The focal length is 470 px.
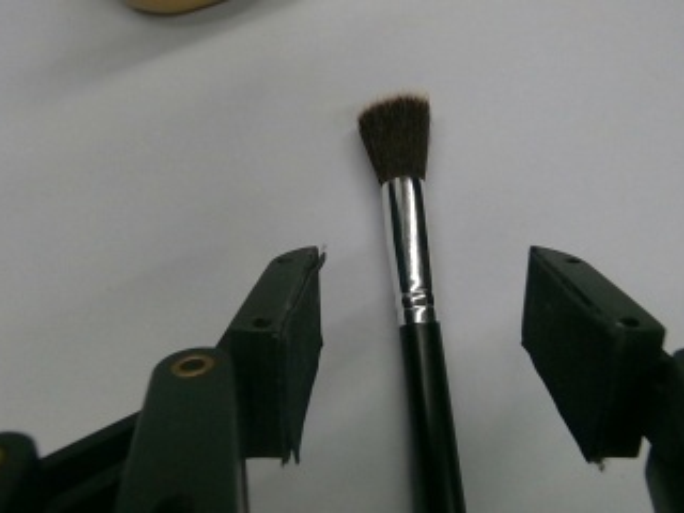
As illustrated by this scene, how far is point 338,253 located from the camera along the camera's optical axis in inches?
5.67

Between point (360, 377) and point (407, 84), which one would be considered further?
point (407, 84)

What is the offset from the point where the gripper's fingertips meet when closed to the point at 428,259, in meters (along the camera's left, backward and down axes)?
(-0.009, -0.027, -0.006)

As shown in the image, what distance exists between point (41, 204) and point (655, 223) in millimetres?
198

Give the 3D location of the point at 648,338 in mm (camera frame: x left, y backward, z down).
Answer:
(-45, -65, 12)

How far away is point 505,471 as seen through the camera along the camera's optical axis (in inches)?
4.76

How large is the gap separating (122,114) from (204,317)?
0.08 m

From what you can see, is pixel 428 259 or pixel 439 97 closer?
pixel 428 259

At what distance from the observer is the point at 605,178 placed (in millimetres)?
153

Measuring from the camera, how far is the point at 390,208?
0.14m

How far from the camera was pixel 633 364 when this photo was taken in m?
0.07

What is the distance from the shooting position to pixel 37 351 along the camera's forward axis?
0.441 feet

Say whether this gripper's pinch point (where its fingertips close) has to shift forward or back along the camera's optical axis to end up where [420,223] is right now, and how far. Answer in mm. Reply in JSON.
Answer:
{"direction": "forward", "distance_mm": 30}

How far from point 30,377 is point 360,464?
0.09 metres

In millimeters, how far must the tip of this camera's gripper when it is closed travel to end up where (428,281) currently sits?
25

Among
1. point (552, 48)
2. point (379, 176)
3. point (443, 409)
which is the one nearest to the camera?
point (443, 409)

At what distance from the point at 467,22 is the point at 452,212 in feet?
0.28

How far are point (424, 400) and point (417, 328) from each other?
2.0cm

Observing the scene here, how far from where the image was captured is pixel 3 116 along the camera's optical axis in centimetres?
16.3

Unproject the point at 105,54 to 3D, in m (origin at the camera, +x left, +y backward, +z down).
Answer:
(0.085, -0.173, -0.073)

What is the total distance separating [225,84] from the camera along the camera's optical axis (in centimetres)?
16.8

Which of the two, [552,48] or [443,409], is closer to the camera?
[443,409]

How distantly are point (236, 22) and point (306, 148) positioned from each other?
0.207 ft

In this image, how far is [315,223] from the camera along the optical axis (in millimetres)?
148

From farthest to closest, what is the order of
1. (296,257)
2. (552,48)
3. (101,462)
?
(552,48)
(296,257)
(101,462)

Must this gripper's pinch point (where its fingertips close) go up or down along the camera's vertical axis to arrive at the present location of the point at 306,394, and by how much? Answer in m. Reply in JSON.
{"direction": "down", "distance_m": 0.018}

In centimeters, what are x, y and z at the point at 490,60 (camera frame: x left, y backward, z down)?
(-5.6, -17.2, -7.4)
